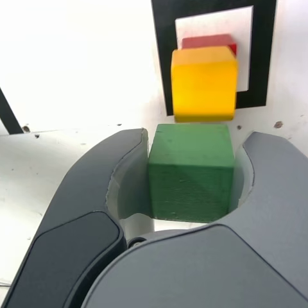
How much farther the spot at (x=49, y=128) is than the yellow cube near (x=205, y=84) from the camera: 12.9 centimetres.
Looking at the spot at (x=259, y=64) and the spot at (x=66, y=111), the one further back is the spot at (x=66, y=111).
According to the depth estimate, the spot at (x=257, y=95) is 24.1 centimetres from the camera.
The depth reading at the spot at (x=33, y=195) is 34.8 centimetres.
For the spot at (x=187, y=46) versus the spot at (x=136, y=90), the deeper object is the spot at (x=136, y=90).
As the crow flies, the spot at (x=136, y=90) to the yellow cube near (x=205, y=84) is 10.8 centimetres.
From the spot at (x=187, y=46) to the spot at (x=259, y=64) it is 7.0 centimetres.
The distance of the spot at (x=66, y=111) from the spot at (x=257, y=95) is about 19.5 centimetres.
